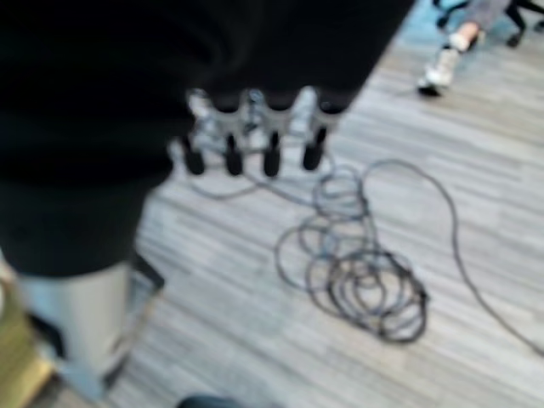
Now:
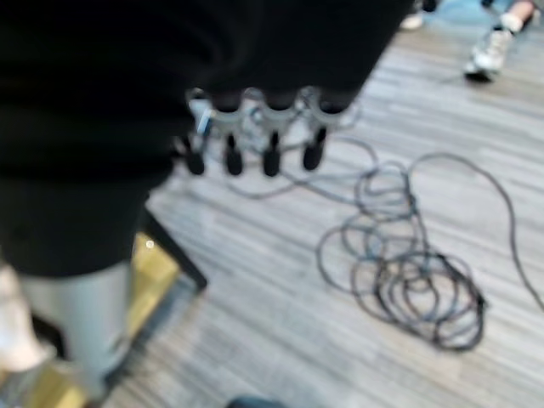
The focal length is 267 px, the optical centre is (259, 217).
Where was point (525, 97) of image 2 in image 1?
[471, 110]
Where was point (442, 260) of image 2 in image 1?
[389, 258]
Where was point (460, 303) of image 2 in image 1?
[404, 298]
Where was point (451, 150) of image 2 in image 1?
[402, 157]
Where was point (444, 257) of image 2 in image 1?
[391, 254]
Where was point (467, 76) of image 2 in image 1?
[419, 90]
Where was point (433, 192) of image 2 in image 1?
[385, 195]
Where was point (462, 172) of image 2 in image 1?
[411, 178]
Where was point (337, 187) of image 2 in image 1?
[297, 190]
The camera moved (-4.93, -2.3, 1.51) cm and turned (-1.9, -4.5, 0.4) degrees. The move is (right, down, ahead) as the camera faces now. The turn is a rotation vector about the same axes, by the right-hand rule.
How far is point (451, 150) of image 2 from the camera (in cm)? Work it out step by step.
Match in image 1: (402, 157)
Lens distortion: small
With the camera's turn undone = (402, 157) rotated by (1.9, 4.5, -0.4) degrees = (431, 143)
Disparity in x = 431 - 451 = -20 px
Pixels from centre = 431 - 259 = 172 px
Depth = (focal length * move right - pixels from centre * move ahead) / disparity = (267 * (-4.93) - 172 * 1.51) / (-20) = (-1316.31 - 259.72) / (-20) = -1576.03 / (-20) = 78.8 cm
